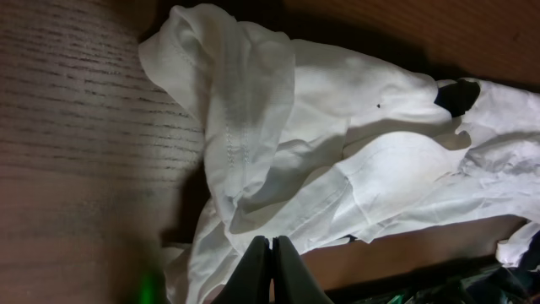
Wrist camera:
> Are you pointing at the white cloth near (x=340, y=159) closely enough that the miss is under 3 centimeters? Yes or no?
no
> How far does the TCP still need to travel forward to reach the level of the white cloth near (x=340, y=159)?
~78 millimeters
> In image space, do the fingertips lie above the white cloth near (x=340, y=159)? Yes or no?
no
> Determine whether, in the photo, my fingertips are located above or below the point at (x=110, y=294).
above
